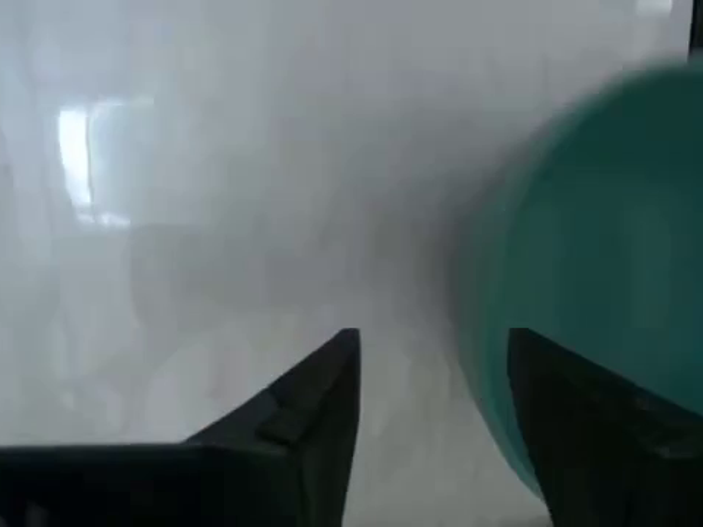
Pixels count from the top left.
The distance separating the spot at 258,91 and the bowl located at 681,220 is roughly 210 millimeters.
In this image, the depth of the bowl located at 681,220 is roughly 222 millimeters.
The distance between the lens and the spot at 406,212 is 229 millimeters.
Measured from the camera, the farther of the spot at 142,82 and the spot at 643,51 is the spot at 643,51.
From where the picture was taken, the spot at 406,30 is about 211 millimeters away.
